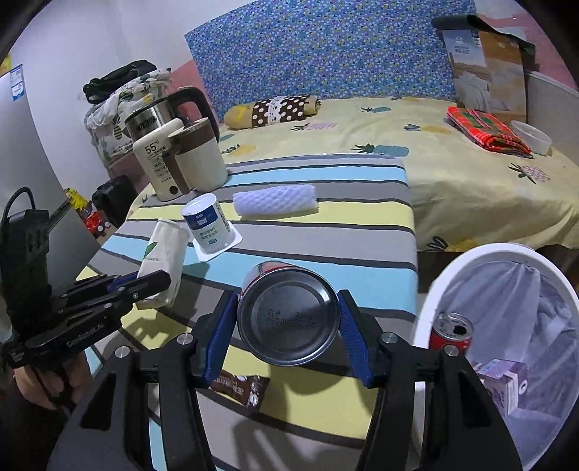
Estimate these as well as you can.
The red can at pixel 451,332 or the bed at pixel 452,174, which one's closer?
The red can
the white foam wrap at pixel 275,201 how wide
3.6 cm
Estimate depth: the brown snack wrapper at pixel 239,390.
13.1 cm
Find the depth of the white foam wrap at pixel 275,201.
27.6 cm
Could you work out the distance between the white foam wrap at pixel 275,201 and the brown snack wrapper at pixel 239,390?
21.3 cm
